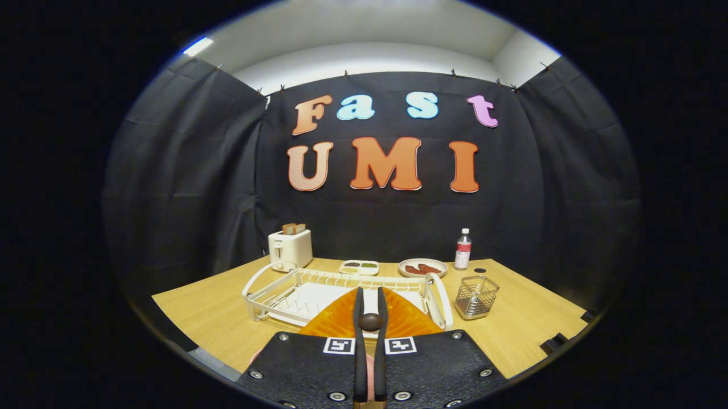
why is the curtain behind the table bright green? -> it isn't, the curtain is black
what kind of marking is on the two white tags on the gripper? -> black and white square fiducial-style codes
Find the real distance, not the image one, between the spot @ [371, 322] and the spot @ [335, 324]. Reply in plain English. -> As the crow flies, the spot @ [371, 322] to the spot @ [335, 324] is 0.8 inches.
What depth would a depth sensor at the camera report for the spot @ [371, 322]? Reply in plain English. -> The estimated depth of the spot @ [371, 322] from the camera is 3.5 inches.
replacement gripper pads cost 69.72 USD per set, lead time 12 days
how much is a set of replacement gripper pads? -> 69.72 USD
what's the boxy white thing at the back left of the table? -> a toaster
